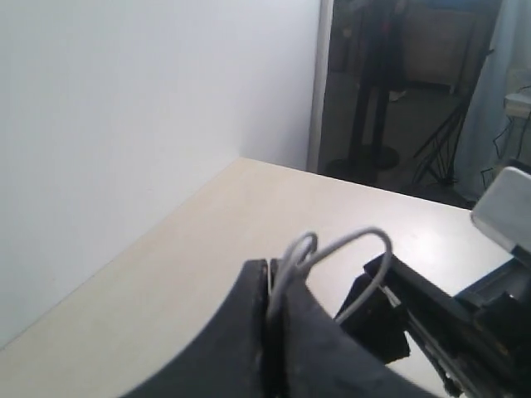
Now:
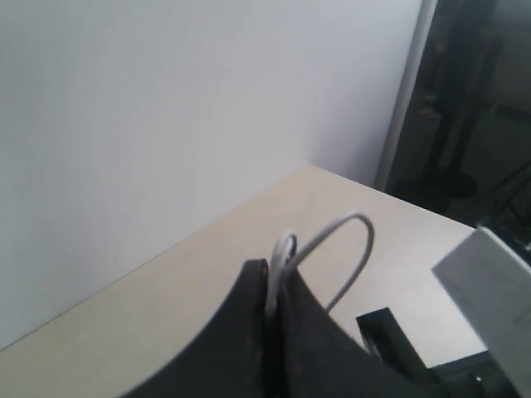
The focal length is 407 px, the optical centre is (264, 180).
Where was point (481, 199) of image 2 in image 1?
[404, 168]
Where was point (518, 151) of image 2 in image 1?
[430, 119]
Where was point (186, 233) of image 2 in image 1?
[125, 244]
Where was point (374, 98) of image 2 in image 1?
[293, 85]
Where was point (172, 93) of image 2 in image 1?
[85, 102]
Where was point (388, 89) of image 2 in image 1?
[305, 76]
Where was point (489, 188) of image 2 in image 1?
[409, 157]
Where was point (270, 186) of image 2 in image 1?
[205, 184]
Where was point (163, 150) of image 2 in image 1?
[86, 162]
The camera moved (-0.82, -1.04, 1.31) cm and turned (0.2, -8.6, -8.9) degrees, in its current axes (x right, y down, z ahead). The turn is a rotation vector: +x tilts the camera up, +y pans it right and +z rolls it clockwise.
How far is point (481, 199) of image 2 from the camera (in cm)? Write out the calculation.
Same point in image 1: (404, 168)
Lens distortion: small
With the camera's turn undone = (404, 168) rotated by (-0.2, 8.6, 8.9) degrees = (476, 197)
Parallax in x = 476 − 481 = -5 px, too small to triangulate
Depth ≈ 239.7 cm
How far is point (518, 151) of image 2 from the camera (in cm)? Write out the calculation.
Same point in image 1: (430, 119)
Lens distortion: small
With the camera's turn undone = (430, 119) rotated by (-0.2, 8.6, 8.9) degrees = (514, 149)
Parallax in x = 514 − 518 = -4 px, too small to triangulate
Depth ≈ 301.2 cm
